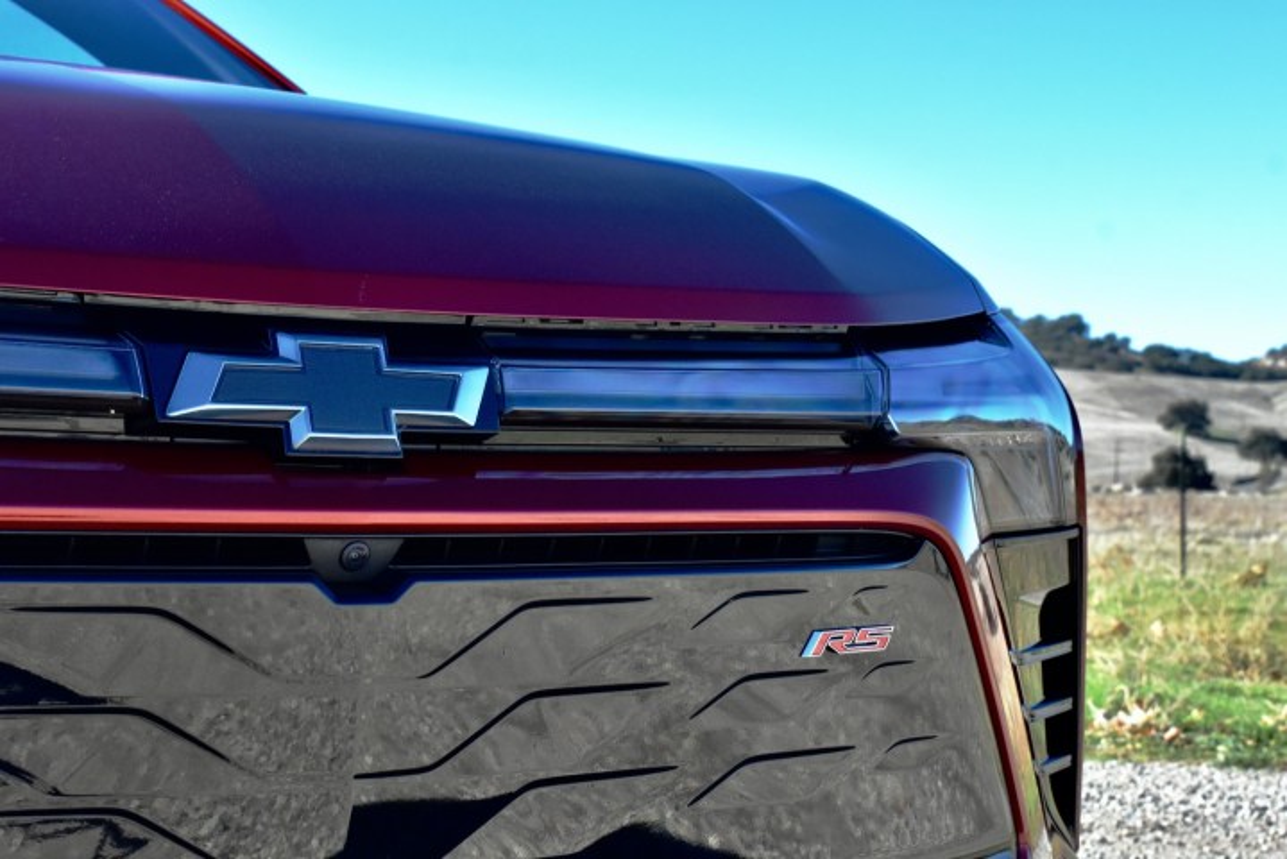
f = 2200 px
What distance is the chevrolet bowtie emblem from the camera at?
~5.6 feet
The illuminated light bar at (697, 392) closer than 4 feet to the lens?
nope
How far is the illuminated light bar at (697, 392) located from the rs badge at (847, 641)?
~0.8 feet
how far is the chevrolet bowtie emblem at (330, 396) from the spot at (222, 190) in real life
~0.7 feet
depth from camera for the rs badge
~6.3 feet
